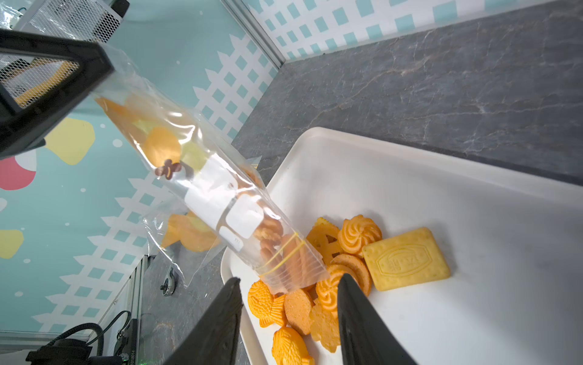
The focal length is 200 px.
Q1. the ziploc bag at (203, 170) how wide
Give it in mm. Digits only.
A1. 50

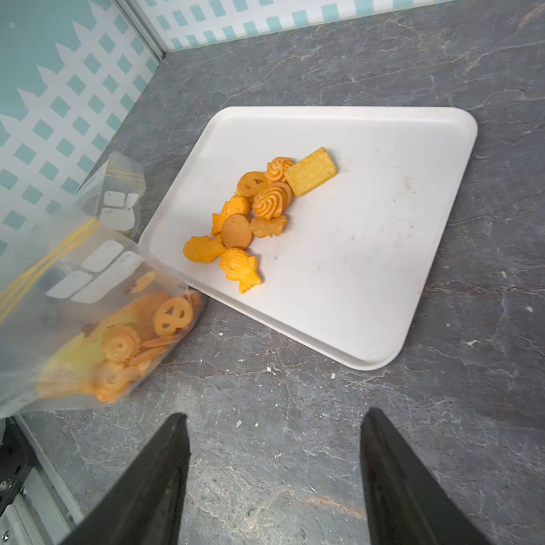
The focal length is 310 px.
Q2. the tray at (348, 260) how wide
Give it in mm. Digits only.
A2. 275

